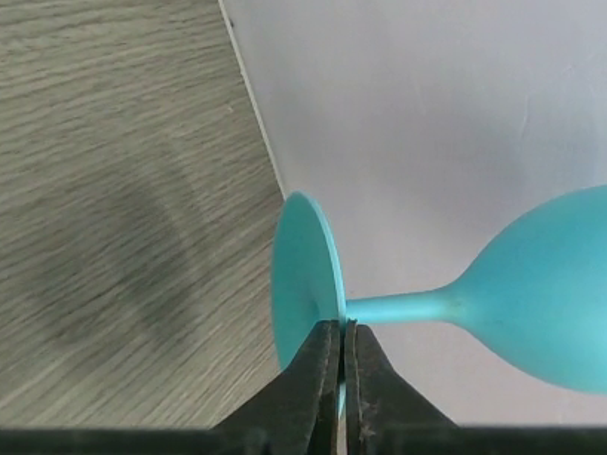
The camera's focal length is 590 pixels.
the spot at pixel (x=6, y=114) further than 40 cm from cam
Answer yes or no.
no
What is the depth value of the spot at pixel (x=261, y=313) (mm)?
256 mm
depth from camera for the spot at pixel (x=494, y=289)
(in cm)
18.2 cm
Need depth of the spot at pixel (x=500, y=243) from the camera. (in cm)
19.4 cm
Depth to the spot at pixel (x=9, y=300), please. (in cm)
16.8 cm
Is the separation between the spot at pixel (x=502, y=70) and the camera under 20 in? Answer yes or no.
yes
